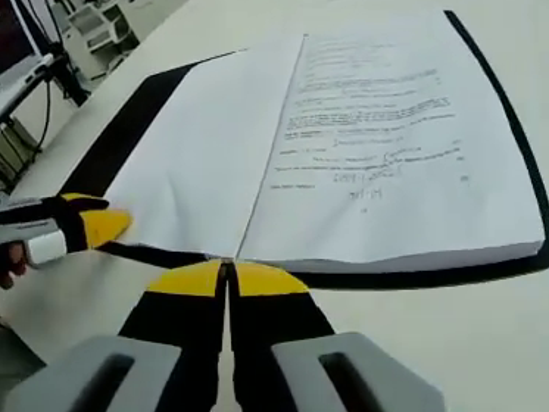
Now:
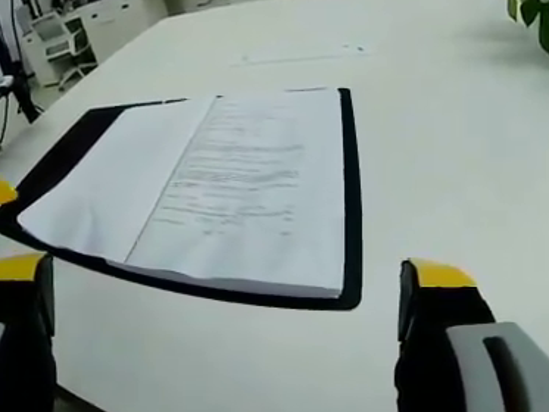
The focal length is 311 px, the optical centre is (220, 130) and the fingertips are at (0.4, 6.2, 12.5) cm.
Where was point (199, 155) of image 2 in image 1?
[310, 96]
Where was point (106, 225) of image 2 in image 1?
[199, 208]
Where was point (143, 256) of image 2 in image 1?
[266, 243]
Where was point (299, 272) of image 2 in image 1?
[494, 228]
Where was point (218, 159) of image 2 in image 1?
[338, 98]
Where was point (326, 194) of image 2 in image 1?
[489, 122]
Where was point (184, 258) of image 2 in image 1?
[332, 235]
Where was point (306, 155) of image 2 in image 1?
[446, 79]
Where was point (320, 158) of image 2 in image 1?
[463, 80]
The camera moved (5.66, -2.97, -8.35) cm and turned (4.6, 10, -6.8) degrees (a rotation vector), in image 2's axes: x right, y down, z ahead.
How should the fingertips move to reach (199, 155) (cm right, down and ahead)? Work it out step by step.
Match in image 1: (310, 96)
Lens distortion: small
Corrected for the turn = (310, 96) rotated by (-4.6, -10, 6.8) degrees = (255, 129)
Shift in x = 255 - 199 = 56 px
Pixels from centre = 255 - 220 = 35 px
Depth = (focal length · move right - pixels from centre · move ahead) / shift = (311 · 5.66 - 35 · (-8.35)) / 56 = (1760.26 - (-292.25)) / 56 = 2052.51 / 56 = 36.7 cm
Right of the camera = (x - centre x) · depth / focal length = (199 - 220) · 36.7 / 311 = -2.5 cm
Down from the camera = (y - centre y) · depth / focal length = (155 - 130) · 36.7 / 311 = 3.0 cm
Offset = (right, down, depth) - fingertips = (-2.5, 3.0, 36.7) - (0.4, 6.2, 12.5) = (-2.9, -3.2, 24.2) cm
Between the fingers? no
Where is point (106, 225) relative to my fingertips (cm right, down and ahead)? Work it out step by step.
Match in image 1: (199, 208)
Lens distortion: too large to triangulate
Depth ≈ 30.2 cm
Right of the camera ≈ -12.0 cm
Down from the camera ≈ 10.1 cm
Offset = (right, down, depth) - fingertips = (-12.0, 10.1, 30.2) - (0.4, 6.2, 12.5) = (-12.4, 3.9, 17.7) cm
Between the fingers? no
